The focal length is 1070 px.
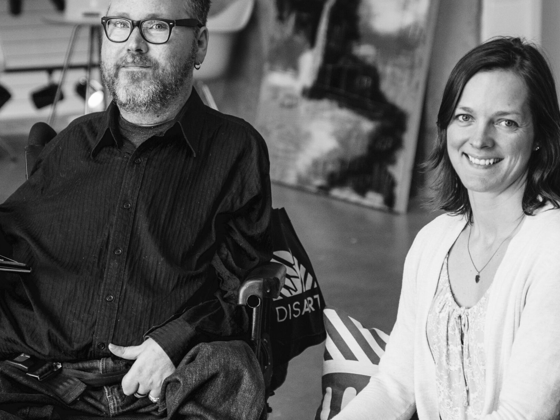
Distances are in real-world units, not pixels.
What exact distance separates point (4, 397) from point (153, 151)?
629 mm

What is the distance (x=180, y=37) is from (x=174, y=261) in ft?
1.60

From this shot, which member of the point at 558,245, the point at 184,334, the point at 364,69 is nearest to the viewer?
the point at 558,245

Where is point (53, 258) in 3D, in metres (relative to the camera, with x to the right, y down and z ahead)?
(-0.49, 0.10, 2.31)

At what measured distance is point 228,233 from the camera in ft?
7.71

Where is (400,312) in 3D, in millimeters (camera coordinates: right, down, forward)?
(226, 192, 1999)

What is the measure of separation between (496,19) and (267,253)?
3.98 meters

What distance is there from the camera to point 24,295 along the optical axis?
2309mm

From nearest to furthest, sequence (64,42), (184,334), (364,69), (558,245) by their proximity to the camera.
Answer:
1. (558,245)
2. (184,334)
3. (364,69)
4. (64,42)

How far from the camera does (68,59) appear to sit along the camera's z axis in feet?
24.6

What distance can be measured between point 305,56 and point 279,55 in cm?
30

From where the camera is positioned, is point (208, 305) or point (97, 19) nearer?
point (208, 305)

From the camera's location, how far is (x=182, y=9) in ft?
7.64

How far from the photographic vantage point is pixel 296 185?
6.64 m

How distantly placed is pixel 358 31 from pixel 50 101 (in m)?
2.61

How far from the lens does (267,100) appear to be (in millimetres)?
6907

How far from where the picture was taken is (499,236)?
1.85m

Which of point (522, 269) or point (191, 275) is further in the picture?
point (191, 275)

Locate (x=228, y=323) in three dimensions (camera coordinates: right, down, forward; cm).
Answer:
(-11, 23, 220)

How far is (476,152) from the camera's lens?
1.79 meters

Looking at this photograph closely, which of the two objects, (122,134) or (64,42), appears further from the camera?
(64,42)

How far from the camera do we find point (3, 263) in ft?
7.20

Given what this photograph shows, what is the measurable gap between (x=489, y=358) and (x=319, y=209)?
4335mm
